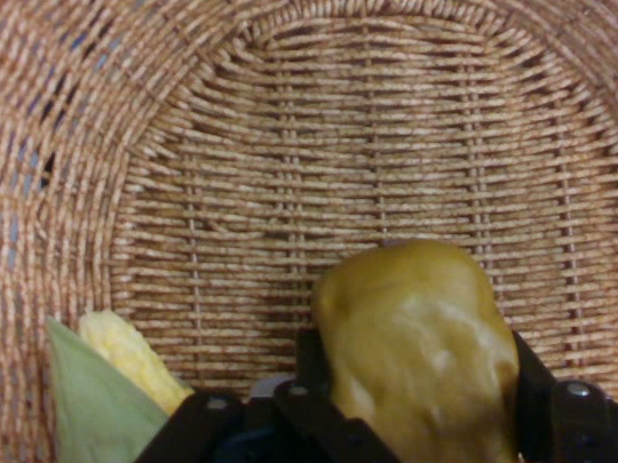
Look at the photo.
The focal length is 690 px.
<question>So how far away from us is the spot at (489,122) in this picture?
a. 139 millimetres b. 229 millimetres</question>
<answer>b</answer>
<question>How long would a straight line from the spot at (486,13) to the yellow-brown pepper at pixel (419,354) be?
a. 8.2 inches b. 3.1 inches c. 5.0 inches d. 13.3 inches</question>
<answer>c</answer>
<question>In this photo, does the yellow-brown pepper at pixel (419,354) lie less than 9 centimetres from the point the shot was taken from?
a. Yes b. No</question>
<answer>b</answer>
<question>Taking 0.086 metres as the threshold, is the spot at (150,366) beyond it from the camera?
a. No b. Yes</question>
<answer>b</answer>
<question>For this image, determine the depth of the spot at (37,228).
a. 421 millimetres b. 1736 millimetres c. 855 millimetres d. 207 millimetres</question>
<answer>d</answer>
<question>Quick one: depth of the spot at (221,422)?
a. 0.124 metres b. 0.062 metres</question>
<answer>a</answer>
